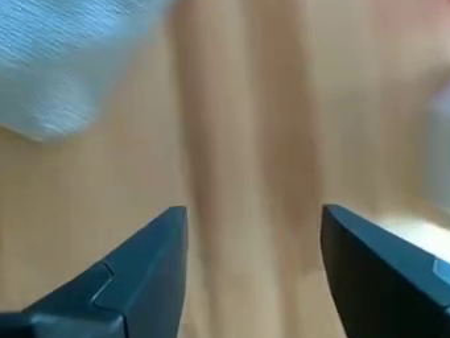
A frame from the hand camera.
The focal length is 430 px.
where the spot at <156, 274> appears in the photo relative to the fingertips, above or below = below
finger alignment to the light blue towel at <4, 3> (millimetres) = 98 to the left; 52 up
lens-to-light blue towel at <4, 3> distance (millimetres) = 173
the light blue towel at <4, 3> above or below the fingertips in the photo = above
